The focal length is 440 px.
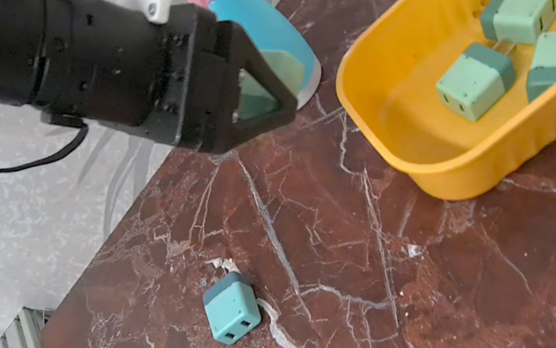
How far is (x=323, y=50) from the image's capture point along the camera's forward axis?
0.520 meters

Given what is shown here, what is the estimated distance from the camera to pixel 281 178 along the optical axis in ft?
1.507

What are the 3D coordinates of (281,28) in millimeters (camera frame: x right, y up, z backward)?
(5, 133, -455)

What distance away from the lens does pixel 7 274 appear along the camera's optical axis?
60.9cm

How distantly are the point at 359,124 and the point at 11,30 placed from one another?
22.6cm

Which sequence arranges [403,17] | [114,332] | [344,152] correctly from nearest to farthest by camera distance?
1. [403,17]
2. [344,152]
3. [114,332]

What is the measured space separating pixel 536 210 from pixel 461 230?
51 mm

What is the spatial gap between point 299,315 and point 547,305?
184 mm

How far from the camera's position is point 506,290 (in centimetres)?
28.4

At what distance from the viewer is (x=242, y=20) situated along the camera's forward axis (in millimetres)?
432

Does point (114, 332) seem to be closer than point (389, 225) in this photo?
No

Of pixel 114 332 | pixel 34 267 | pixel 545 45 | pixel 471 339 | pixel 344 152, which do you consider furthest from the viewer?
pixel 34 267

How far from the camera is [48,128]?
58.3 cm

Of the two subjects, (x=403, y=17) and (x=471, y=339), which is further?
(x=403, y=17)

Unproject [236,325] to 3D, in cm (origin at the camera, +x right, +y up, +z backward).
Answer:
(-3.5, -12.1, -37.4)

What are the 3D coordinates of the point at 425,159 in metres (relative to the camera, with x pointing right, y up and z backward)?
(0.122, 0.010, -0.365)

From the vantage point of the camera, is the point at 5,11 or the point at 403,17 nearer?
the point at 5,11

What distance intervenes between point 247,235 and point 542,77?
28.3 centimetres

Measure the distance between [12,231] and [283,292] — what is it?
1.342 feet

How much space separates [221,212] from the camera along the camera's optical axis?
0.487 m

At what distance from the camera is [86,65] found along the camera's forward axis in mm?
214

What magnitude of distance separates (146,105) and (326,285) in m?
0.205

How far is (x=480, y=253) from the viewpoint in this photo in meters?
0.306
